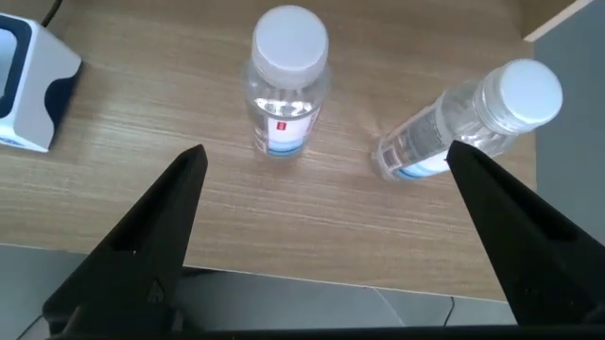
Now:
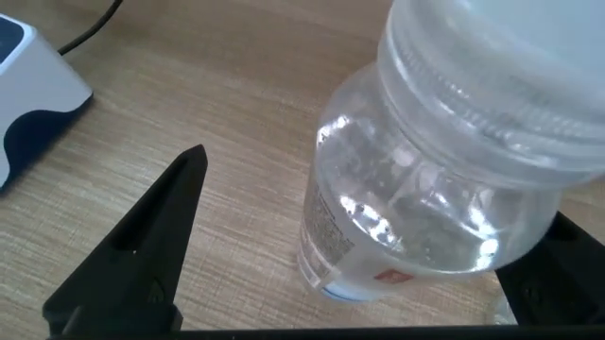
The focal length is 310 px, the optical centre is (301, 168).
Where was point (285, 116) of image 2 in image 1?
[228, 51]
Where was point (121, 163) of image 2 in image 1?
[124, 106]
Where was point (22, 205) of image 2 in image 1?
[69, 146]
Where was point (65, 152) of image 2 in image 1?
[81, 105]
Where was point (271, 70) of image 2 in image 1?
[209, 15]
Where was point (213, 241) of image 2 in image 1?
[201, 143]
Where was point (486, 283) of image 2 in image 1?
[371, 137]
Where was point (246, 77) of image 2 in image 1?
[192, 24]
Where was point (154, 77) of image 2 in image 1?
[122, 36]
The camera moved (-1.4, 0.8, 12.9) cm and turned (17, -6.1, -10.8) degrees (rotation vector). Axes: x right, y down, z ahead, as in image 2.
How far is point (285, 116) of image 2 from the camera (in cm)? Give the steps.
Same point in image 1: (228, 51)
Lens distortion: small
Corrected for the turn = (228, 51) rotated by (-17, 6.1, 10.8) degrees = (279, 141)
Shift in y = 141 − 116 = 25 px
Pixels from centre = 141 − 168 = -27 px
Depth = (focal length × move down − pixels from centre × move ahead) / shift = (310 × 0.8 − (-27) × 12.9) / 25 = (248 − (-348.3)) / 25 = 596.3 / 25 = 23.9 cm
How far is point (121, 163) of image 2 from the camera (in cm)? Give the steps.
Same point in image 1: (124, 106)
Lens distortion: small
Corrected for the turn = (124, 106) rotated by (-17, 6.1, 10.8) degrees = (175, 173)
Shift in x = 175 − 121 = 54 px
Pixels from centre = 175 − 301 = -126 px
Depth = (focal length × move right − pixels from centre × move ahead) / shift = (310 × (-1.4) − (-126) × 12.9) / 54 = (-434 − (-1625.4)) / 54 = 1191.4 / 54 = 22.1 cm
